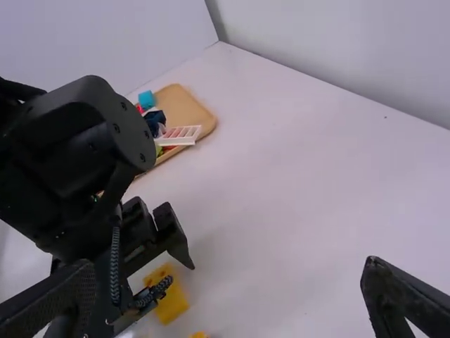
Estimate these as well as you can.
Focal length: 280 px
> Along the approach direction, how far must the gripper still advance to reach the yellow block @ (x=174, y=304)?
130 mm
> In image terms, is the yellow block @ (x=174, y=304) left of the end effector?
Yes
